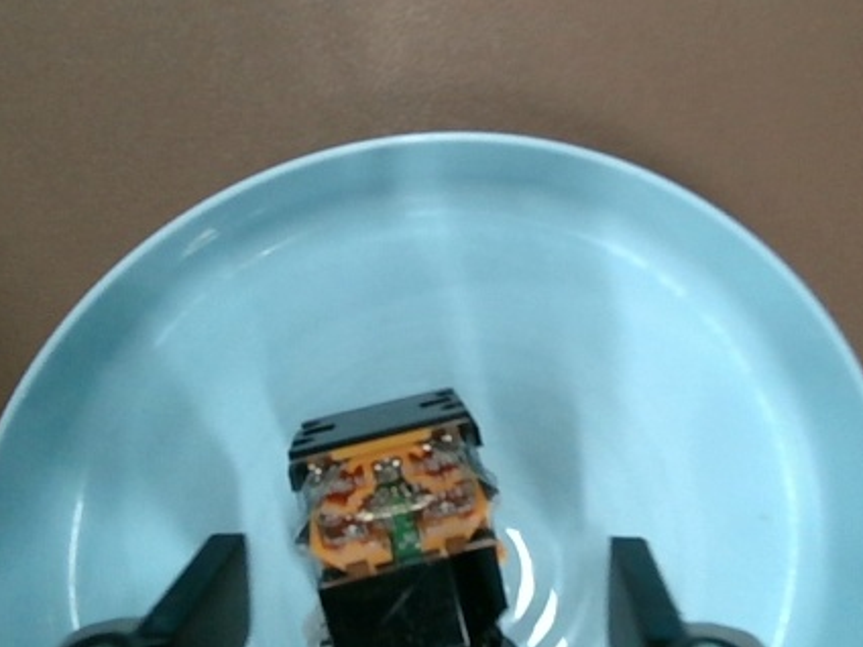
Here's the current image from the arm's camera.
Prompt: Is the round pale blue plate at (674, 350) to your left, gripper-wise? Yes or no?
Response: no

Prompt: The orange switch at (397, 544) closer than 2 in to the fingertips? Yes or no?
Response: yes

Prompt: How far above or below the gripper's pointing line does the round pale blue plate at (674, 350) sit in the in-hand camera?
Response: 2.0 in up

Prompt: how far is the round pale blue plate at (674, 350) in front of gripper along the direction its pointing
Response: 0.5 in

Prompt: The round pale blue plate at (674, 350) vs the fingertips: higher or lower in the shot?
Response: higher

